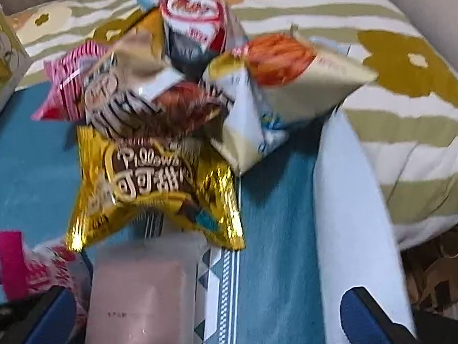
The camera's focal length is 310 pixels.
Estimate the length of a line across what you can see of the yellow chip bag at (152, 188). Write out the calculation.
Real size ≈ 10.3 cm
Endpoints: (80, 188), (234, 188)
Apparent size = 234 - 80 = 154 px
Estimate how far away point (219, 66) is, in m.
0.20
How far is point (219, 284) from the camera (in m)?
0.20
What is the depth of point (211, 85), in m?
0.20
